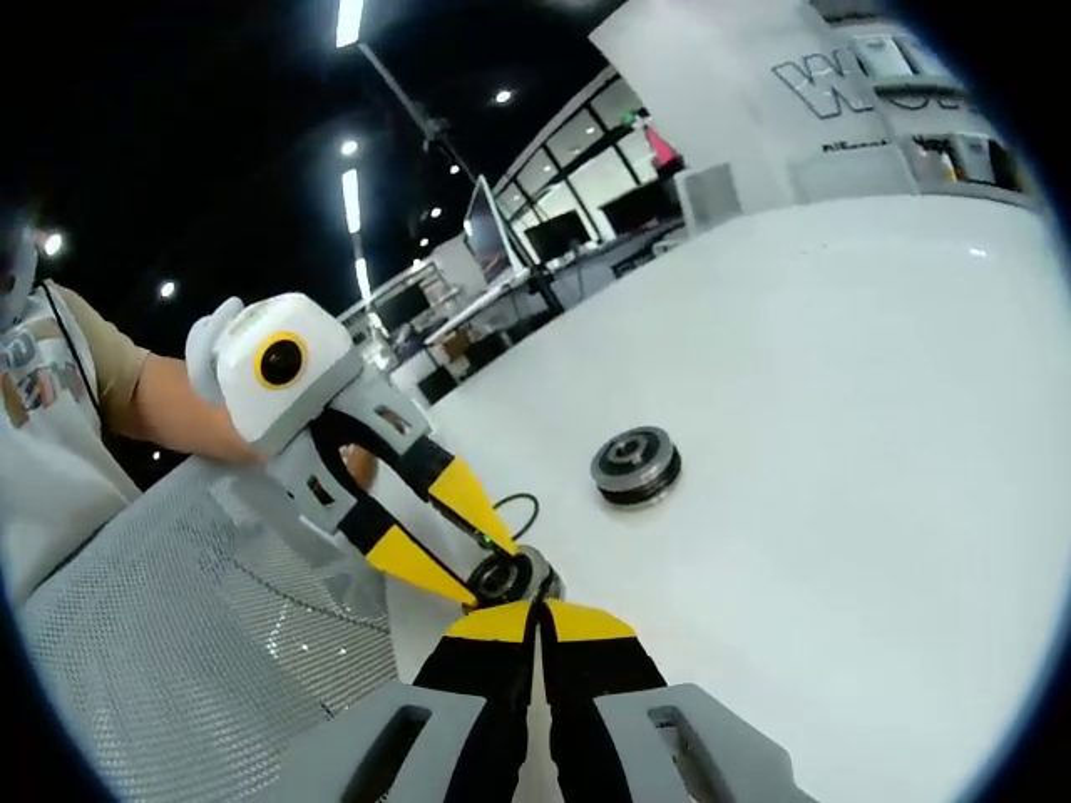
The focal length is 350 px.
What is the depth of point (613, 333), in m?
0.42
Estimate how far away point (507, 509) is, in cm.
21.8
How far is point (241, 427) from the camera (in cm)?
10.3
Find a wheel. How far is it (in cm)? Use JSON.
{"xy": [638, 462], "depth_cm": 15.8}
